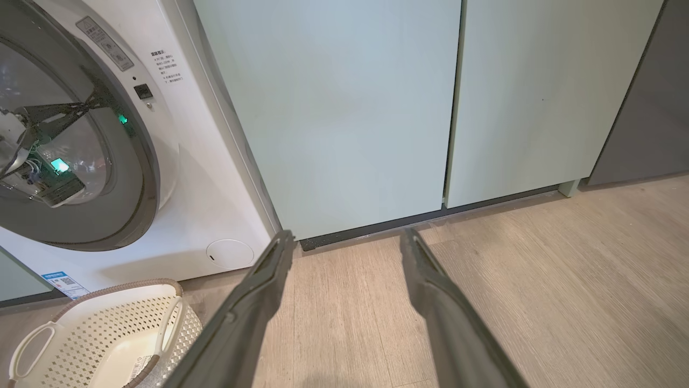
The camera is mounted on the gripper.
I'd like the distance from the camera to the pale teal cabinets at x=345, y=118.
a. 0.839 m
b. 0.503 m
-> b
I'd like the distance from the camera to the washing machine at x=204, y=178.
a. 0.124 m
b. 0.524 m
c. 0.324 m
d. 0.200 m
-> b
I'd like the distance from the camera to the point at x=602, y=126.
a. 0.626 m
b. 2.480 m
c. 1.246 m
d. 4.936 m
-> a
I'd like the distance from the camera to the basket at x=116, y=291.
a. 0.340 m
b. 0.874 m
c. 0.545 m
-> c
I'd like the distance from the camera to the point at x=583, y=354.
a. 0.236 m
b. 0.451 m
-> b
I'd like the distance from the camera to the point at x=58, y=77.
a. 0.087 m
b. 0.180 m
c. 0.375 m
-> c
